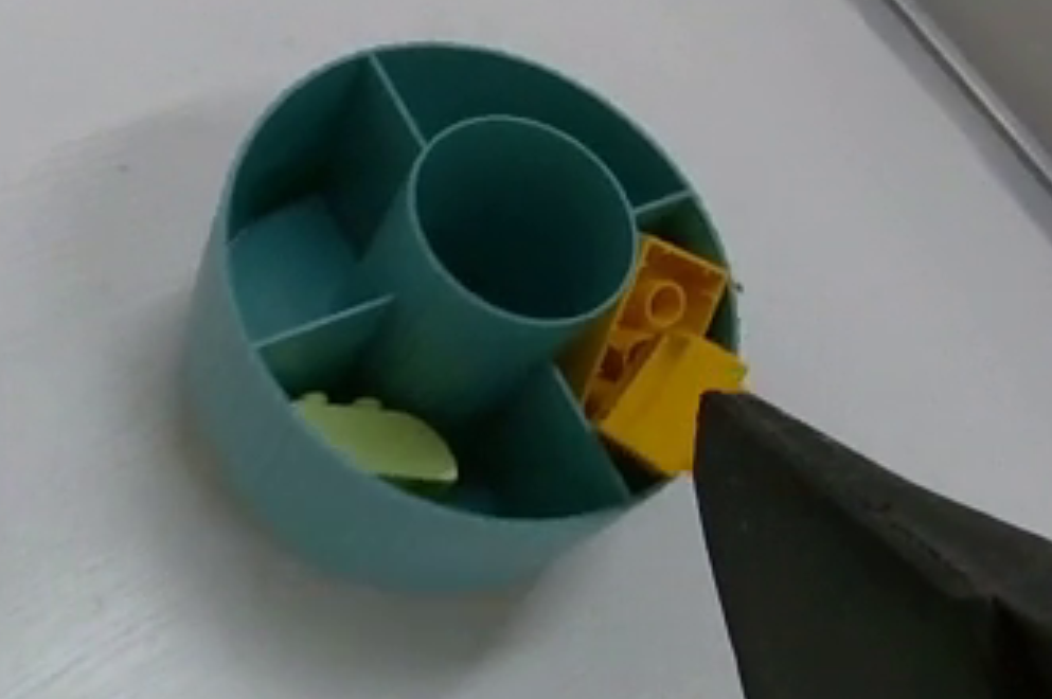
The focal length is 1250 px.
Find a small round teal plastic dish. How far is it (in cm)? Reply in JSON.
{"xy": [351, 290], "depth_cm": 35.1}
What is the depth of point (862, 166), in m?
0.533
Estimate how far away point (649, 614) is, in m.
0.405
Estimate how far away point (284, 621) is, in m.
0.372
